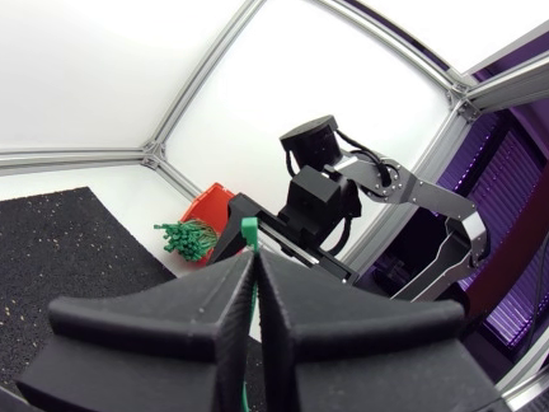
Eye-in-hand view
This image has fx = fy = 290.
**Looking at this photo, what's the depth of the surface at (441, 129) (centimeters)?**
about 72 centimeters

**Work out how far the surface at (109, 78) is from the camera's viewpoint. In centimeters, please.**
about 54 centimeters

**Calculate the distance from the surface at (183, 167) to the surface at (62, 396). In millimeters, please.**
about 932 millimeters

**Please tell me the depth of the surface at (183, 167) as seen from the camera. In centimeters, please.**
about 90 centimeters

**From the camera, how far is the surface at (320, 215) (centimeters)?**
about 28 centimeters

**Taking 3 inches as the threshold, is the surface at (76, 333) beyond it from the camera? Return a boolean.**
false

